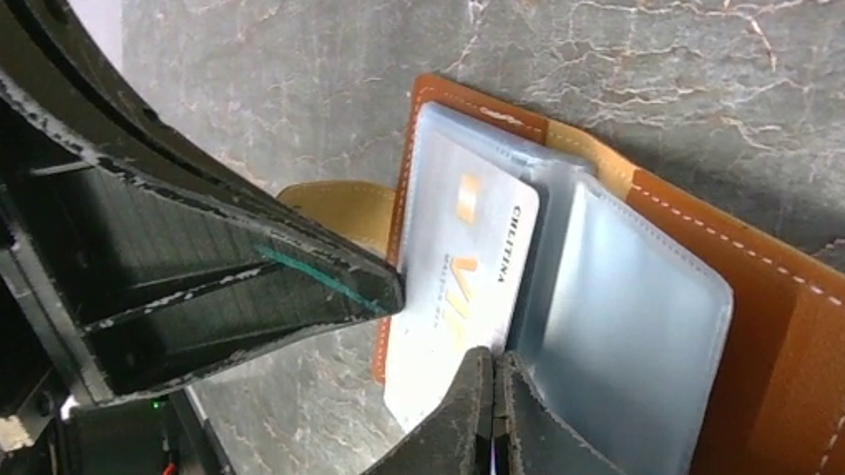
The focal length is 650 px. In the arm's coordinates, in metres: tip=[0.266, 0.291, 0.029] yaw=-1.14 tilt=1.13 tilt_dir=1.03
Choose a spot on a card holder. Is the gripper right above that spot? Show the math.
Card holder: pixel (820, 351)
Spot straight below the gripper: (554, 355)
Offset right in the picture ≈ 0.074 m
Offset up in the picture ≈ 0.011 m
Picture right, in the arm's axes = (cos(yaw), sin(yaw)) = (cos(-1.14), sin(-1.14)) = (0.418, -0.909)
Picture up, in the arm's axes = (-sin(yaw), cos(yaw)) = (0.909, 0.418)
Move = offset right × picture right + offset up × picture up = 0.074 × (0.418, -0.909) + 0.011 × (0.909, 0.418) = (0.041, -0.063) m
New position = tip + move = (0.266, 0.291) + (0.041, -0.063) = (0.307, 0.228) m
Length of the move = √(0.041² + (-0.063)²) = 0.075 m
Lined up (within 0.02 m)? 0.075 ≥ 0.02, so no
